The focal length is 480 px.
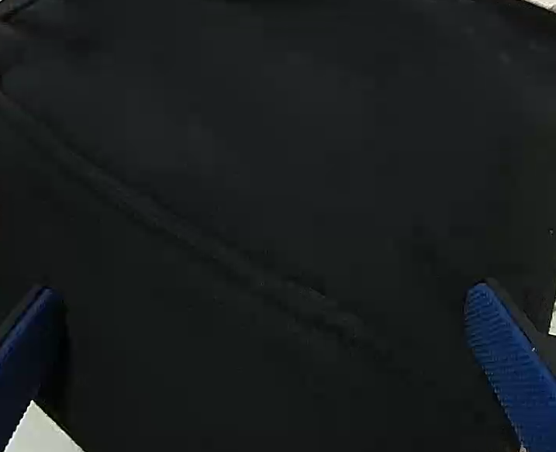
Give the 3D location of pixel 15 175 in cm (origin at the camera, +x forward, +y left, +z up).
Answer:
(13.0, 8.0, 1.3)

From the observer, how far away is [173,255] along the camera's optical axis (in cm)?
11.2

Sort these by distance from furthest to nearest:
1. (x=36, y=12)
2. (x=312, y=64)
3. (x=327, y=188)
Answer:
1. (x=36, y=12)
2. (x=312, y=64)
3. (x=327, y=188)

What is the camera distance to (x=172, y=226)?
0.380 ft

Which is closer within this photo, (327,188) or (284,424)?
(284,424)

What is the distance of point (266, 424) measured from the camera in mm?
97

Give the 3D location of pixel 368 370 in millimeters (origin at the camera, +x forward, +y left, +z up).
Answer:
(100, -20, -32)

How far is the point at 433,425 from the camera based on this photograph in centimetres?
9.6

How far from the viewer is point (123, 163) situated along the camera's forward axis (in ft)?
0.41

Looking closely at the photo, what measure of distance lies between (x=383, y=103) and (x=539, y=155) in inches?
2.49

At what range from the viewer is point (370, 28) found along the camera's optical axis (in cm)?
17.0

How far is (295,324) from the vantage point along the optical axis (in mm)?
104

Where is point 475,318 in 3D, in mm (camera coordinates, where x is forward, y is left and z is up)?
(106, -47, -23)

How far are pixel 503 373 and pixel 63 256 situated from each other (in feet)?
0.36

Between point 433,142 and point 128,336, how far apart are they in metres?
0.10

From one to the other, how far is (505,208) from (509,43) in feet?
0.35

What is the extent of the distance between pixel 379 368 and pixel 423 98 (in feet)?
0.30

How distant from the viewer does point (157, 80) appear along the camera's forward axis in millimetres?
151

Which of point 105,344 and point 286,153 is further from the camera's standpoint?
point 286,153

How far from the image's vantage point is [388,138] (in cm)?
13.8

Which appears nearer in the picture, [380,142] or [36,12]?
[380,142]

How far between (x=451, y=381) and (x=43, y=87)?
15.5cm

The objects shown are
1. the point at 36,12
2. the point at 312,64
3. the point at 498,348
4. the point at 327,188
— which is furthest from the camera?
the point at 36,12
